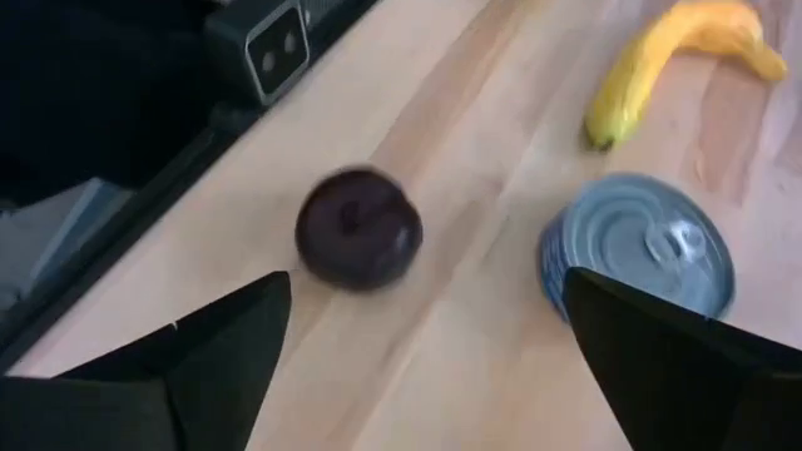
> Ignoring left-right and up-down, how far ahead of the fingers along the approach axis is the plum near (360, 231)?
2.2 inches
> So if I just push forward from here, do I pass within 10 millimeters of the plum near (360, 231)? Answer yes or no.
no
